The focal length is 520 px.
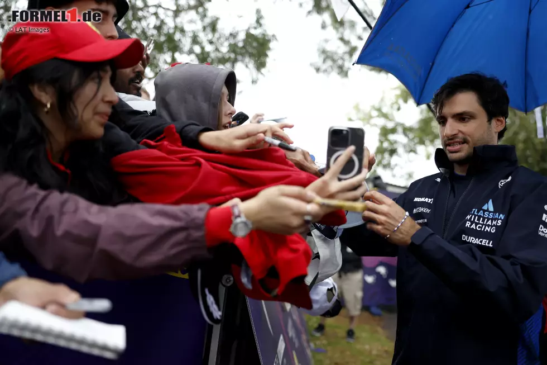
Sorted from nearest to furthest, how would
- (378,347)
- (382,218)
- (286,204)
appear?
(286,204), (382,218), (378,347)

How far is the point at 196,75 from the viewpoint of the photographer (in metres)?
2.03

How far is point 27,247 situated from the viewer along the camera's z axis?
1.35m

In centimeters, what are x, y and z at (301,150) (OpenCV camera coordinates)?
(11, -13, 211)

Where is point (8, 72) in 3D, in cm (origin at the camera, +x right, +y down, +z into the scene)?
(-77, -32, 152)

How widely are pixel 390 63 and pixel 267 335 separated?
2024 mm

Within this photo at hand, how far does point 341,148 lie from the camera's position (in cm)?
151

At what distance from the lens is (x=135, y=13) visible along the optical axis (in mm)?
9055

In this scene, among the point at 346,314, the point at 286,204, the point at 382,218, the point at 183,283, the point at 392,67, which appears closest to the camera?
the point at 286,204

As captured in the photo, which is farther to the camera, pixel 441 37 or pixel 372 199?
pixel 441 37

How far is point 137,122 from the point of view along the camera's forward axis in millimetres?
2006

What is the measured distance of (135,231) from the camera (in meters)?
1.36

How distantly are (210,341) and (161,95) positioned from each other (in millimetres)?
977

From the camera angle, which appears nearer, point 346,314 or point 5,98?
point 5,98

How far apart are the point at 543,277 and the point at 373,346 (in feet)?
25.0

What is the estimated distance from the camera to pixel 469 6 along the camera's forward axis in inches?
128

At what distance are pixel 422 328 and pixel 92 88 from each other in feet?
6.09

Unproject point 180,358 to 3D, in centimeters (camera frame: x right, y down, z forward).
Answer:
(-35, 67, 197)

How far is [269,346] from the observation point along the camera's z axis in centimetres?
214

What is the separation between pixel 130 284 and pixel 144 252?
20.5 inches

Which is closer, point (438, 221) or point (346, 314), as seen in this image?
point (438, 221)

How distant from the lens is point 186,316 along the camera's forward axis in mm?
2010

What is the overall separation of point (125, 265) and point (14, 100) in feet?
1.95
